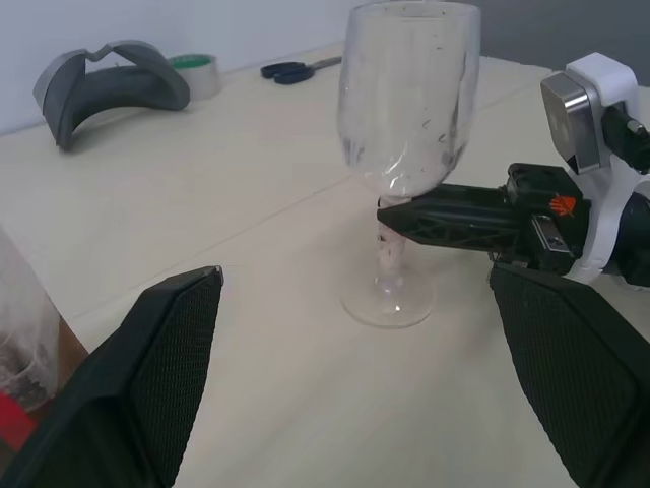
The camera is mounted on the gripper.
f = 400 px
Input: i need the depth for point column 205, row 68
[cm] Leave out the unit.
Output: 54.8
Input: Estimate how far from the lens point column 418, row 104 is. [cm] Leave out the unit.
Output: 17.2
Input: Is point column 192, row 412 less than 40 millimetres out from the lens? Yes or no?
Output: No
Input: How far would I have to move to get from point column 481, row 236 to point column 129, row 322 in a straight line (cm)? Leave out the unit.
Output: 19.6
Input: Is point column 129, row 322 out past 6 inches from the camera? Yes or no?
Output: No
